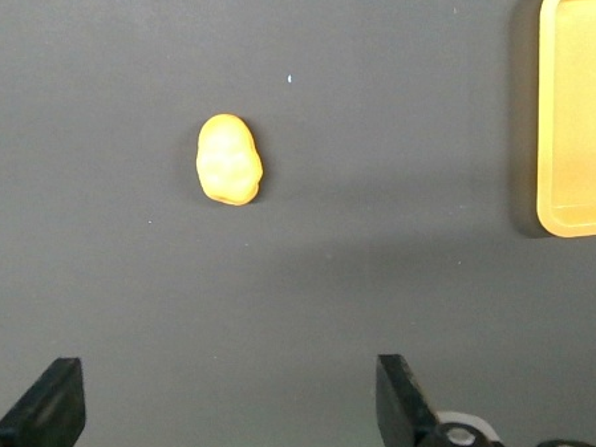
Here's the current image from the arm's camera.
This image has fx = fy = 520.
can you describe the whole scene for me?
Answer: a lumpy yellow object sits on a plain dark grey surface, with part of a yellow tray-like container showing at the right edge. two black gripper fingers poke in from the bottom, and there are a few tiny pale specks scattered on the surface.
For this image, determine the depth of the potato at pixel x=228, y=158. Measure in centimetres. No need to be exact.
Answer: 50 cm from the camera.
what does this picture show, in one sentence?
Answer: it's a view from a gripper looking down at a grey surface with a lumpy yellow object and part of a yellow tray on it.
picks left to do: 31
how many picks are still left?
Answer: there are 31 picks left to do.
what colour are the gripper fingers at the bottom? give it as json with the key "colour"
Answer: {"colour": "black"}
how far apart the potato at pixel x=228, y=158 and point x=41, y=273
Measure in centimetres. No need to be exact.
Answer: Close to 27 cm.
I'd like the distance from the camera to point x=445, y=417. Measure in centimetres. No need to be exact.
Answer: Looks like 64 cm.
